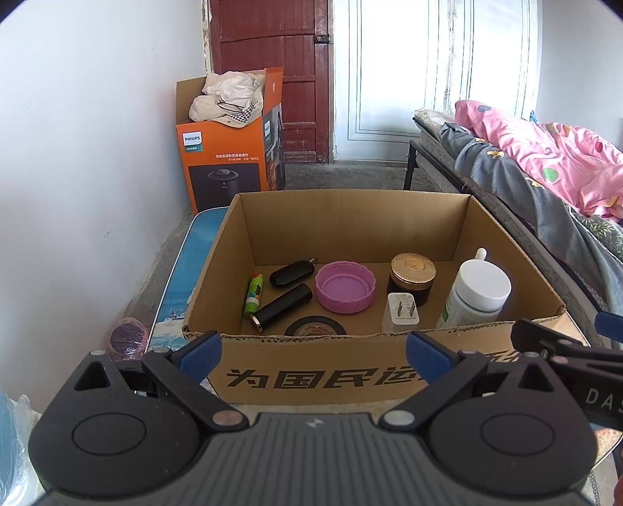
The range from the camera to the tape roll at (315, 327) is 309 mm.
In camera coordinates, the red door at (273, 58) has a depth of 1555 mm.
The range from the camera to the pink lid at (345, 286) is 365 mm.
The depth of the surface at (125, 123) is 853 mm.
